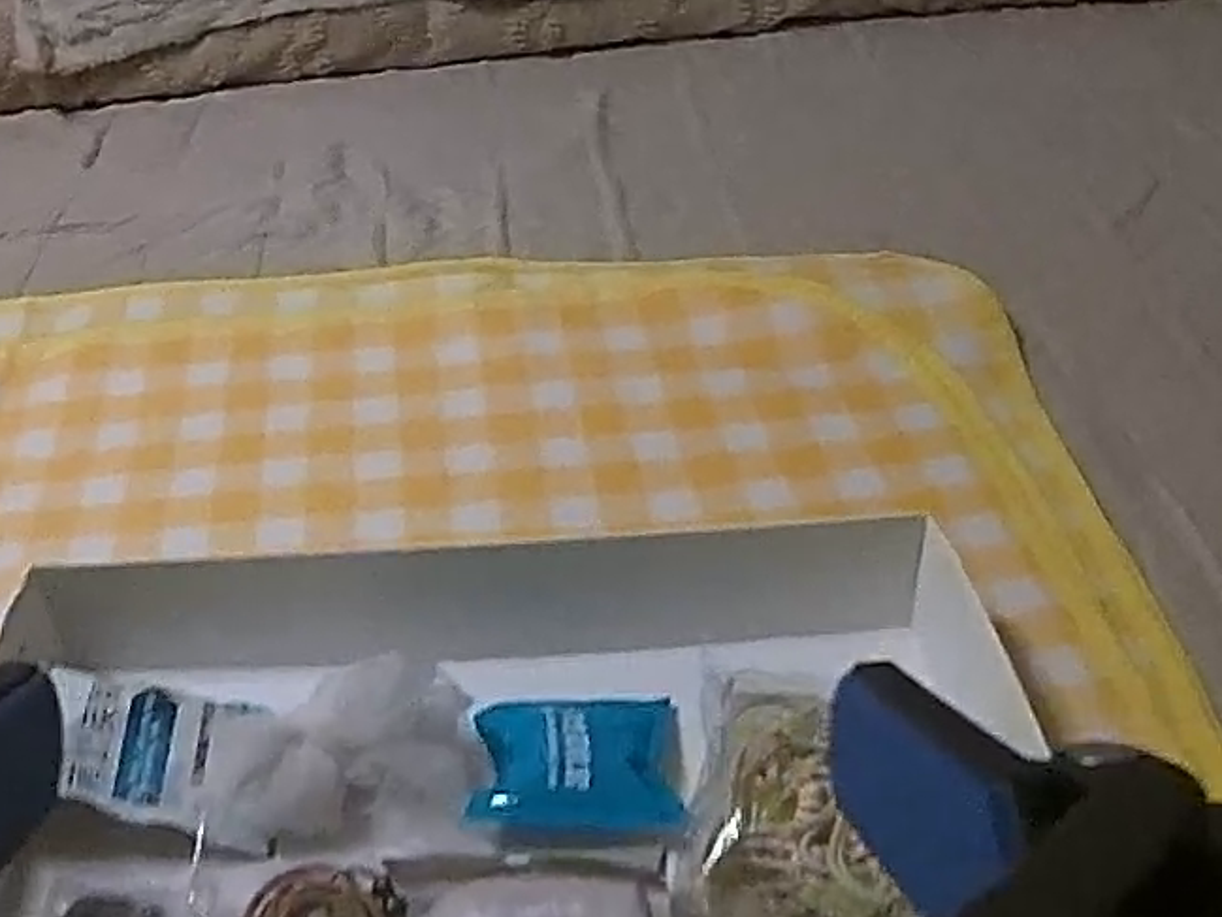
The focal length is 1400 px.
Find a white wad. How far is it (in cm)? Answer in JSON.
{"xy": [345, 742], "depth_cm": 41.0}
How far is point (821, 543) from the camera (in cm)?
46.2
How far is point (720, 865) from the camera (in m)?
0.37
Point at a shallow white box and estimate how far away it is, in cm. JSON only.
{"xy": [486, 582], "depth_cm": 46.7}
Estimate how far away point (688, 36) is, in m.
0.97
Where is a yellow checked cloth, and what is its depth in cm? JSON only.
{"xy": [91, 460], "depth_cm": 60.0}
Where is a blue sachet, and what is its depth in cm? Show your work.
Position in the image: (580, 771)
Edge pixels: (493, 774), (681, 769)
Span in pixels = sqrt((681 - 493)^2 + (774 - 769)^2) = 188 px
True span: about 5.9 cm
Distance = focal length * true span / span in pixels = 1400 * 5.9 / 188 = 43.9 cm
